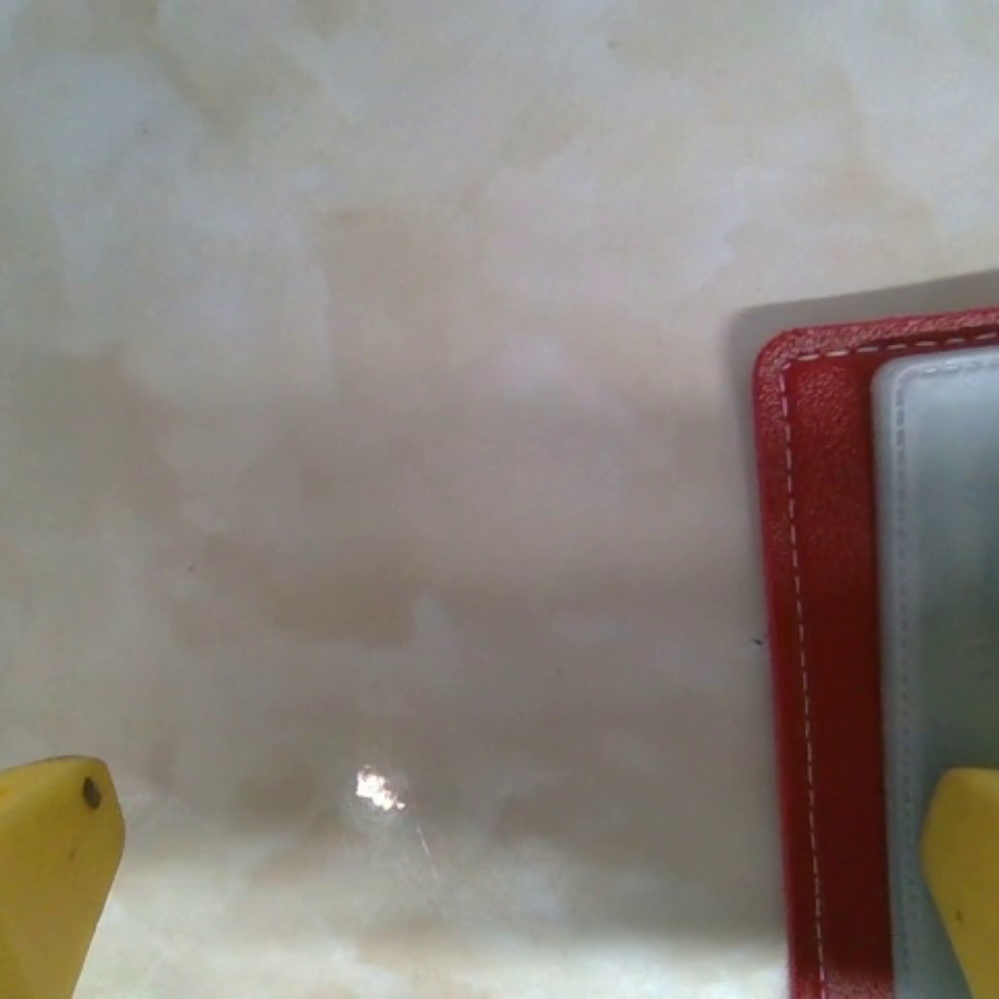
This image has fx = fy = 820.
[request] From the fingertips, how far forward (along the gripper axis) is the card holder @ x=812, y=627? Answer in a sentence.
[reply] In the gripper's forward direction, the gap from the tips to the card holder @ x=812, y=627 measures 0.012 m.
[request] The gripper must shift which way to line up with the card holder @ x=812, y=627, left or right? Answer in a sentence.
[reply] To reach the card holder @ x=812, y=627, the hand has to go right.
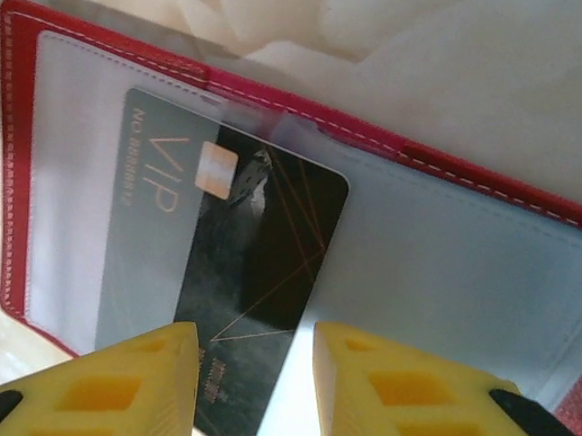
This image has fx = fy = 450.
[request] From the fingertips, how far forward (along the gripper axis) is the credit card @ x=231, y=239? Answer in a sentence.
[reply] In the gripper's forward direction, the gap from the tips to the credit card @ x=231, y=239 measures 0.016 m.
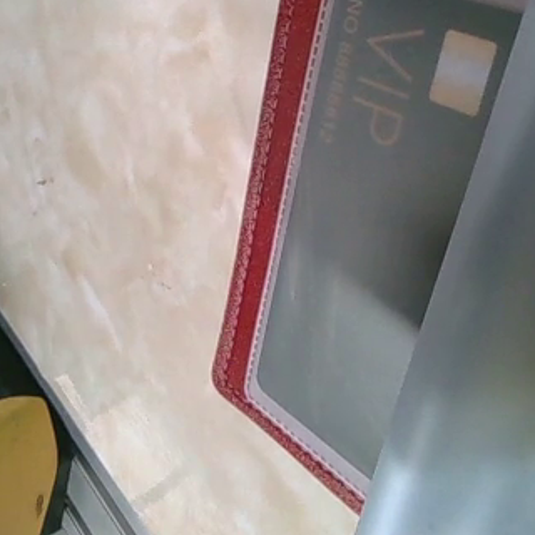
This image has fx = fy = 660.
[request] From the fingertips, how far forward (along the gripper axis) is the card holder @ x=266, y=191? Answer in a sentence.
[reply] In the gripper's forward direction, the gap from the tips to the card holder @ x=266, y=191 measures 0.051 m.
